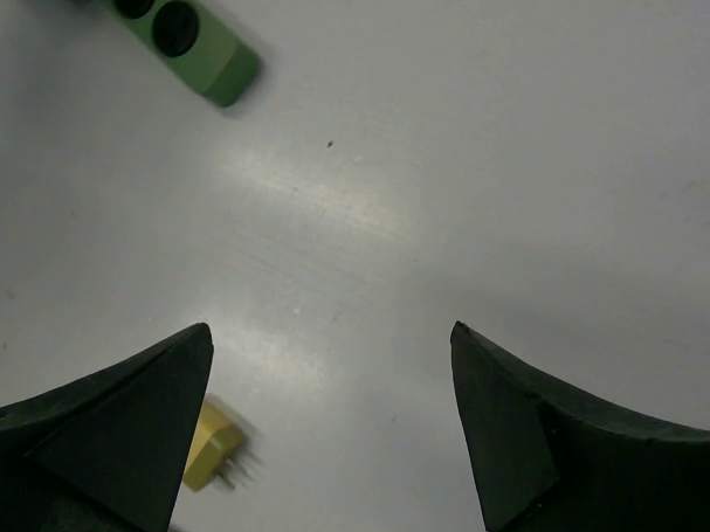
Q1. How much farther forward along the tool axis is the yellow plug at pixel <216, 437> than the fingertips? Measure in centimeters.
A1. That'd be 2.4 cm.

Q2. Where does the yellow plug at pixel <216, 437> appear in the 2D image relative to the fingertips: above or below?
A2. The yellow plug at pixel <216, 437> appears below the fingertips in the 2D image.

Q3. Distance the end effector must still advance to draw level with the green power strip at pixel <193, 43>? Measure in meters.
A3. 0.227 m along the approach axis.

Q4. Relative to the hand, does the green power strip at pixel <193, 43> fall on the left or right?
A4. Left, I think.

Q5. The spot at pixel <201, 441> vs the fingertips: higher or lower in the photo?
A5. The spot at pixel <201, 441> is lower in the photo.

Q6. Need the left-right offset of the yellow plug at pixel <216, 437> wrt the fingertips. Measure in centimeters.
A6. Best guess: 7.5 cm to the left.

